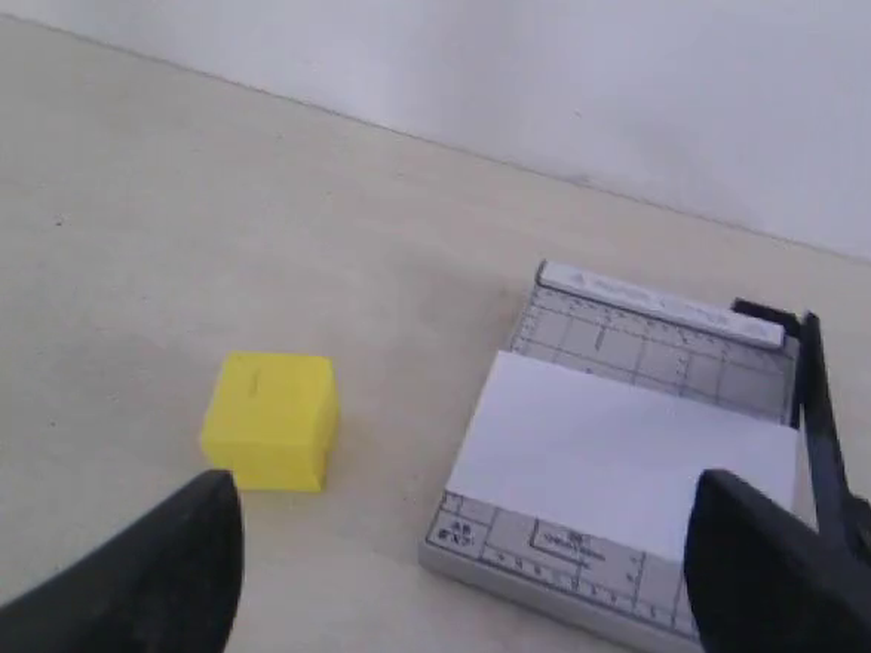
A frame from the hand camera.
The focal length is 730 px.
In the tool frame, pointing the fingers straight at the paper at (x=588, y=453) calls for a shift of 7.1 centimetres to the right and 14.6 centimetres down.
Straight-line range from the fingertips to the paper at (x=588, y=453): 31.4 centimetres.
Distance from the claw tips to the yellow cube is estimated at 31.1 centimetres.
